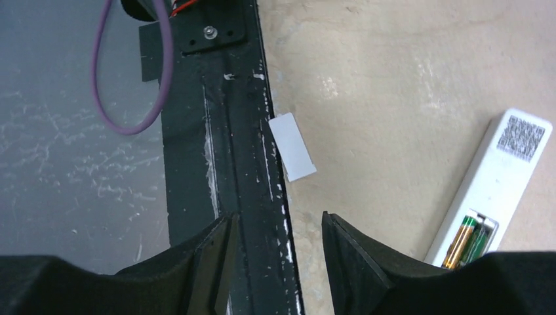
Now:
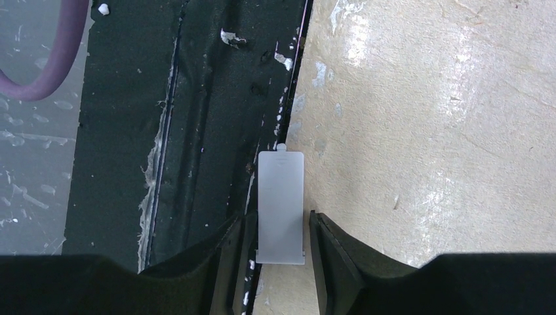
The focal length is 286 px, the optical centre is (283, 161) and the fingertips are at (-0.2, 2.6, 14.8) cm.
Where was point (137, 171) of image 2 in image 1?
[200, 157]
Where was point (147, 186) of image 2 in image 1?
[208, 163]
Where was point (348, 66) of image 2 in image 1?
[291, 67]
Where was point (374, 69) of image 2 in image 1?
[304, 63]
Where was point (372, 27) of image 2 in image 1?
[295, 46]
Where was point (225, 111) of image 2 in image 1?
[238, 111]
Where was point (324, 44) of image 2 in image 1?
[276, 62]
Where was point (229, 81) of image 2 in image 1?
[235, 96]
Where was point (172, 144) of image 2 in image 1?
[215, 137]
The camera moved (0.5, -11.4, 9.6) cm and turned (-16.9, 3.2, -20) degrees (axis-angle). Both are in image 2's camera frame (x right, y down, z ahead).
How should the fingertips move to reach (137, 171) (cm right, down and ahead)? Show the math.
Same point in image 1: (200, 157)
Lens distortion: small
Without the rotation = (200, 157) rotated by (16.9, -3.2, 20) degrees = (199, 36)
Shift in y = 36 - 171 = -135 px
Pixels from centre = 36 - 161 = -125 px
Depth = (focal length * move down - pixels from centre * move ahead) / shift = (286 * (-11.4) - (-125) * 9.6) / (-135) = (-3260.4 - (-1200)) / (-135) = -2060.4 / (-135) = 15.3 cm
Right of the camera = (x - centre x) * depth / focal length = (137 - 283) * 15.3 / 286 = -7.8 cm
Down from the camera = (y - centre y) * depth / focal length = (171 - 161) * 15.3 / 286 = 0.5 cm
Offset = (right, down, depth) - fingertips = (-7.8, 0.5, 15.3) - (-0.2, 2.6, 14.8) = (-7.6, -2.1, 0.5) cm
Between the fingers? no
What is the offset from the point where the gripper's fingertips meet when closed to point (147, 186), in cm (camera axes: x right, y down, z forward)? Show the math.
Same point in image 1: (208, 163)
Lens distortion: small
Without the rotation = (208, 163) rotated by (16.9, -3.2, 20) degrees = (206, 46)
Shift in y = 46 - 186 = -140 px
Pixels from centre = 46 - 161 = -115 px
Depth = (focal length * move down - pixels from centre * move ahead) / shift = (286 * (-11.4) - (-115) * 9.6) / (-140) = (-3260.4 - (-1104)) / (-140) = -2156.4 / (-140) = 15.4 cm
Right of the camera = (x - centre x) * depth / focal length = (147 - 283) * 15.4 / 286 = -7.3 cm
Down from the camera = (y - centre y) * depth / focal length = (186 - 161) * 15.4 / 286 = 1.3 cm
Offset = (right, down, depth) - fingertips = (-7.3, 1.3, 15.4) - (-0.2, 2.6, 14.8) = (-7.1, -1.3, 0.6) cm
Between the fingers? no
